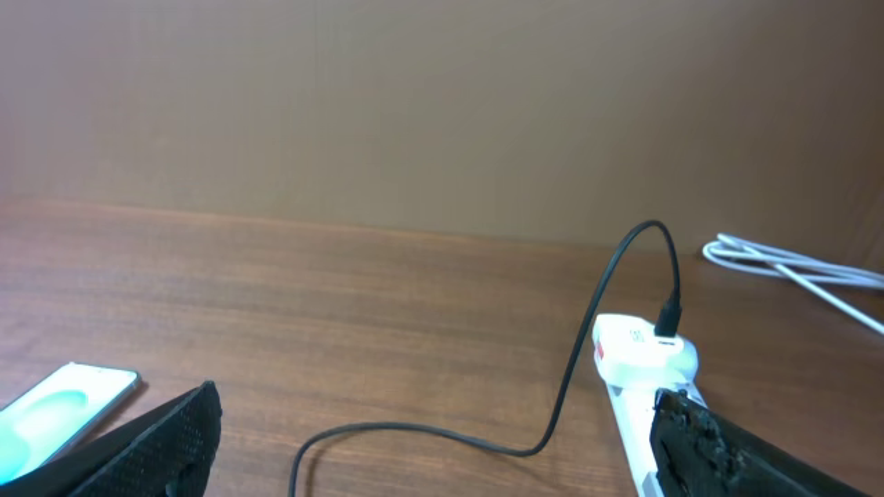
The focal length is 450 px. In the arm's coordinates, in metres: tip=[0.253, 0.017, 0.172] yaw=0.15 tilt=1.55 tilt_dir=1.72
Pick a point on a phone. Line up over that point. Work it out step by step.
Phone: pixel (60, 409)
Going straight down, the gripper lands: below the picture
Error right in the picture ≈ -0.256 m
Error up in the picture ≈ 0.161 m
Picture right, in the arm's axes = (cos(yaw), sin(yaw)) = (cos(0.15), sin(0.15)) = (0.989, 0.149)
Picture up, in the arm's axes = (-sin(yaw), cos(yaw)) = (-0.149, 0.989)
Move = error right × picture right + error up × picture up = -0.256 × (0.989, 0.149) + 0.161 × (-0.149, 0.989) = (-0.277, 0.121) m
Goal = tip + move = (0.253, 0.017) + (-0.277, 0.121) = (-0.024, 0.138) m
Distance to move = √((-0.277)² + 0.121²) = 0.302 m
Lined up before the move (within 0.02 m)? 0.302 ≥ 0.02, so no
